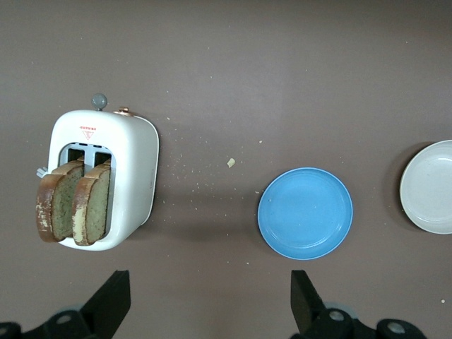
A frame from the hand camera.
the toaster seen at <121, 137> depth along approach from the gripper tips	0.258 m
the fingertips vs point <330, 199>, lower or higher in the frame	Lower
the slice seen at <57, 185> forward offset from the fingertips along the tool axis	0.198 m
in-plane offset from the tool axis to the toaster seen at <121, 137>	Left by 0.151 m, then up by 0.093 m
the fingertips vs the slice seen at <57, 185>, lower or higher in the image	Lower
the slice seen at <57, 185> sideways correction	Left by 0.216 m
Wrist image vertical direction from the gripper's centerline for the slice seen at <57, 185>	Up
